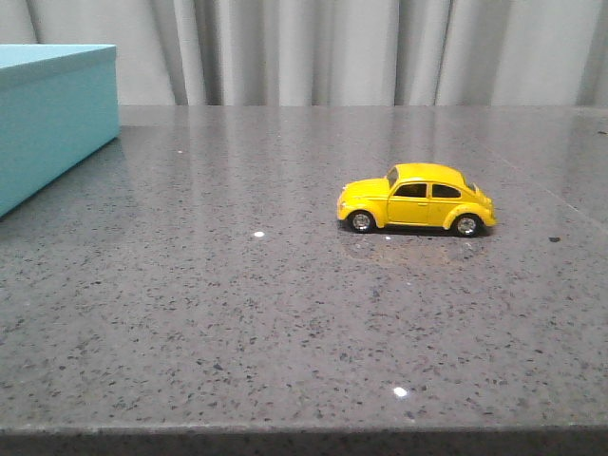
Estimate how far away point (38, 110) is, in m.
0.374
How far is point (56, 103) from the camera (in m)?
0.400
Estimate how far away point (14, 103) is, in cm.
33.5
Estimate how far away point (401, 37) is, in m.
0.762
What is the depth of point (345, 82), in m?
0.763
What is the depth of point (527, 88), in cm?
77.9
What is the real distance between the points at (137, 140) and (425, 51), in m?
0.482
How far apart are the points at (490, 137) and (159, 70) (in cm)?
57.8
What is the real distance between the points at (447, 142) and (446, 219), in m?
0.510
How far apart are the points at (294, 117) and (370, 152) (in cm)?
13.7
